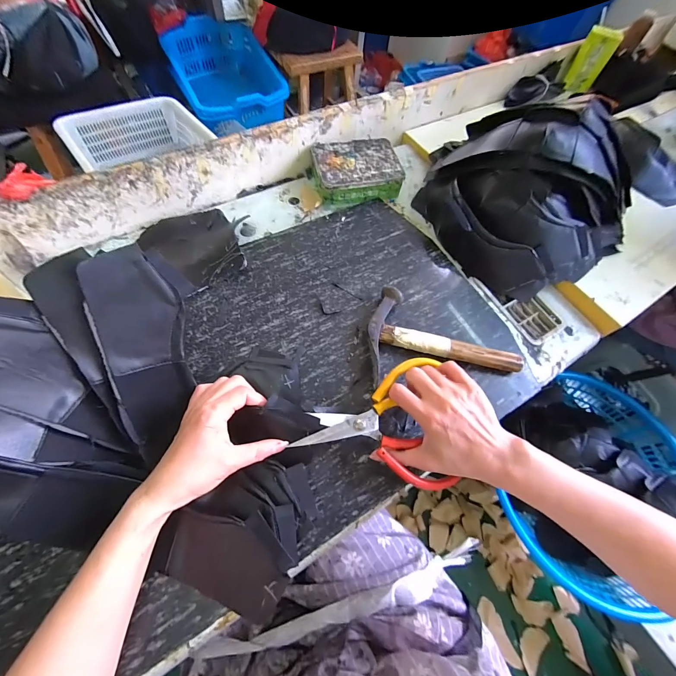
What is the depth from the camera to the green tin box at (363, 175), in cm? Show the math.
Opposite edges: (311, 171), (404, 172)
True size across the view ~ 16.9 cm
Size in pixels = sqrt((404 - 311)**2 + (172 - 171)**2) = 93 px
Focal length ~ 300 px
Depth = focal length * true size / size in pixels = 300 * 16.9 / 93 = 54.5 cm
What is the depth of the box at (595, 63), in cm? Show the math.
Opposite edges: (610, 28), (567, 92)
True size across the view ~ 19.2 cm
Size in pixels = sqrt((610 - 567)**2 + (92 - 28)**2) = 77 px
Depth = focal length * true size / size in pixels = 300 * 19.2 / 77 = 74.8 cm
